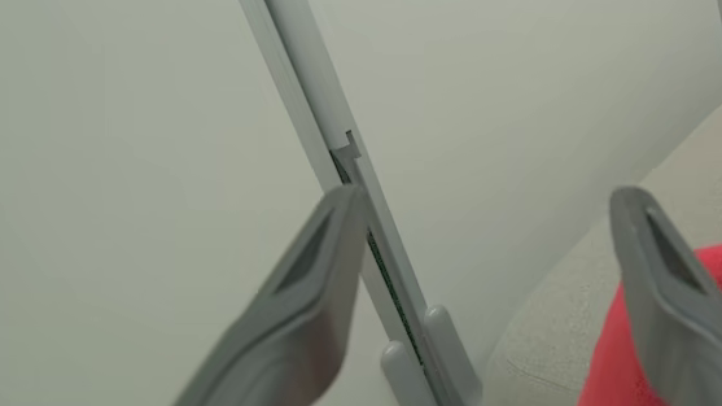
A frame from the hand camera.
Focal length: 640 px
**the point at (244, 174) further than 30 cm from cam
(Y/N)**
Y.

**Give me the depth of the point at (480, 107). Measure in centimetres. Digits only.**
88.3

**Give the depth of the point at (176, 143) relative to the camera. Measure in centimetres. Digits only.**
65.7

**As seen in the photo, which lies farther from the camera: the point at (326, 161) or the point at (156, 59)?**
point at (326, 161)

